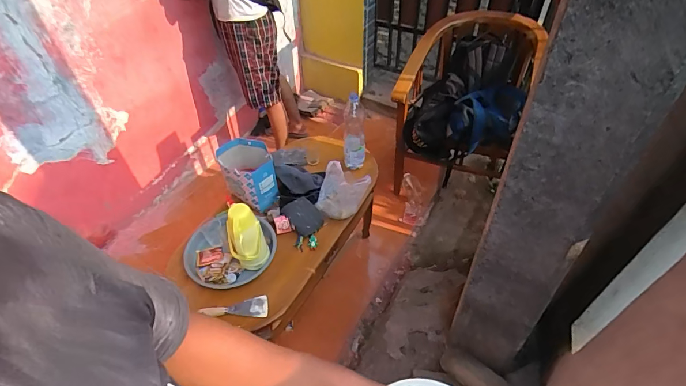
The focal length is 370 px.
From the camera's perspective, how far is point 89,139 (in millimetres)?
1436

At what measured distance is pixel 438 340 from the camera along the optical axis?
4.412ft

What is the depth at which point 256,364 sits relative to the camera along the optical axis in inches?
16.71

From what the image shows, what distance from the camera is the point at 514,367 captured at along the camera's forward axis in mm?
1230

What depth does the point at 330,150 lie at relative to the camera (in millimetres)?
1590

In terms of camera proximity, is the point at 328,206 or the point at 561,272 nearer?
the point at 561,272

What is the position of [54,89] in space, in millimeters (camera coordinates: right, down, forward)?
(-967, -347, 1251)

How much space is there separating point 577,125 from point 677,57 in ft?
0.507

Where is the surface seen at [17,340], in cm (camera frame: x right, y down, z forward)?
(-16.3, 7.4, 18.7)

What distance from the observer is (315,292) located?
1.636 metres

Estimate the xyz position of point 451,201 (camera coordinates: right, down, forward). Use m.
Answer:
(0.580, 0.045, 1.992)

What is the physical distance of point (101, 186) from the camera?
5.373ft

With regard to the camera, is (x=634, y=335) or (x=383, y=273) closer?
(x=634, y=335)

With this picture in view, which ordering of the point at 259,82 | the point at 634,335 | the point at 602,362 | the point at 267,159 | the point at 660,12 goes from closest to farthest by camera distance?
the point at 660,12, the point at 634,335, the point at 602,362, the point at 267,159, the point at 259,82

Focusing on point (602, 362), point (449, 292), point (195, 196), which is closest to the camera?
point (602, 362)

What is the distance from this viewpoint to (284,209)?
1.307m

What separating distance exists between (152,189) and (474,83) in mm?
1618

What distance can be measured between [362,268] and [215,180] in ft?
3.172

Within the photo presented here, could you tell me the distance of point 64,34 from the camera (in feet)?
3.884

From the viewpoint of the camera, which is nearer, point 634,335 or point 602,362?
point 634,335

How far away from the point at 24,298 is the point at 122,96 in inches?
58.46

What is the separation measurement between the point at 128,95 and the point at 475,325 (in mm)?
1515

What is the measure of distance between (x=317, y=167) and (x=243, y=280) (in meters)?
0.583
